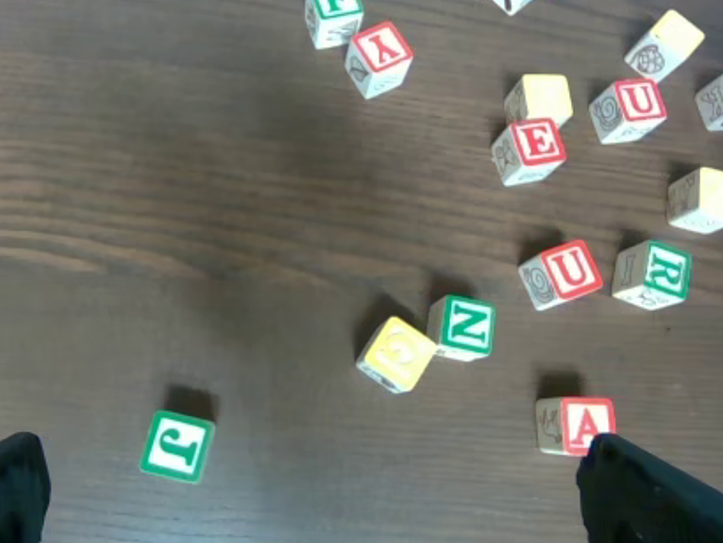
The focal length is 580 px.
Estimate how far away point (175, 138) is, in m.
0.362
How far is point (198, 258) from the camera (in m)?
0.343
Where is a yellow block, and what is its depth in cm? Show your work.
Location: (676, 32)
Edges: (660, 20), (695, 47)
Apparent span = sqrt((695 - 660)**2 + (47 - 20)**2) = 44 px
Real span ~ 2.9 cm
Distance = focal length * real span / apparent span = 580 * 2.9 / 44 = 38.2 cm
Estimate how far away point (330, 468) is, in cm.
31.8
